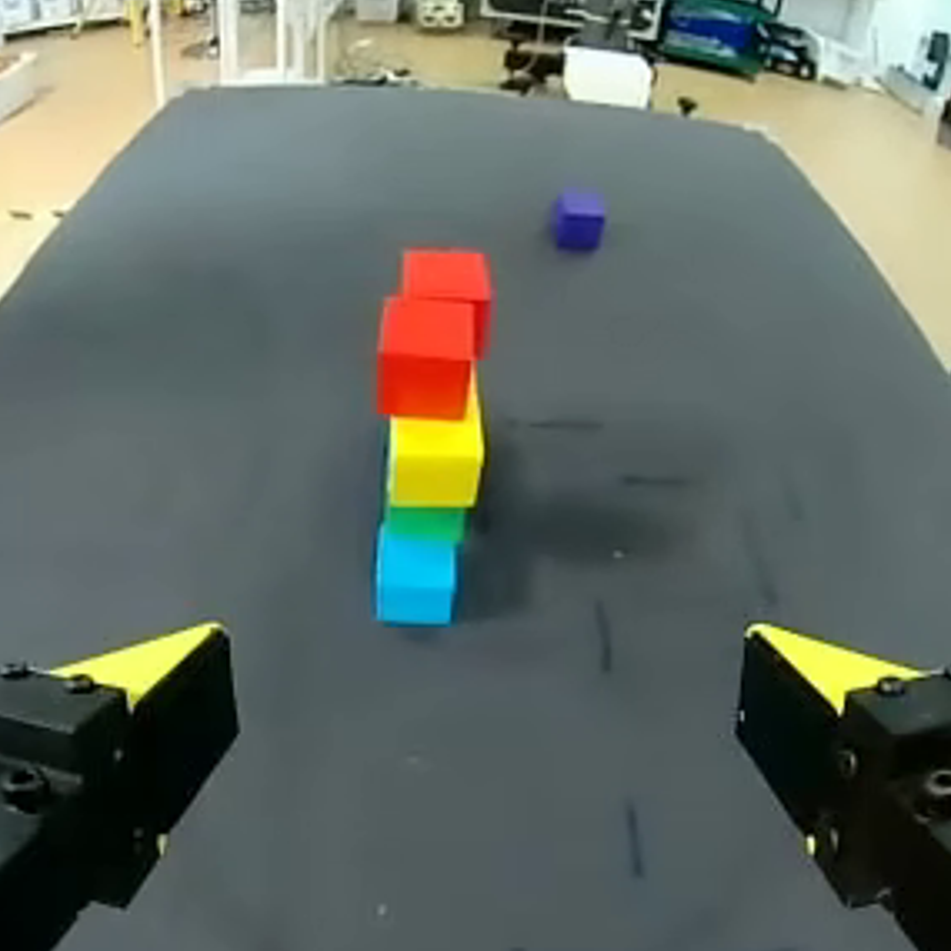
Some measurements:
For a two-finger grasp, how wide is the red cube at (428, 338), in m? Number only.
0.029
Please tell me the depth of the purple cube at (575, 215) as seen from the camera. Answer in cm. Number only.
48.7
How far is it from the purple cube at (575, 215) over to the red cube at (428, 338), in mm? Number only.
289
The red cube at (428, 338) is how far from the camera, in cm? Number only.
22.8
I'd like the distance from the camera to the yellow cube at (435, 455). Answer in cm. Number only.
23.2
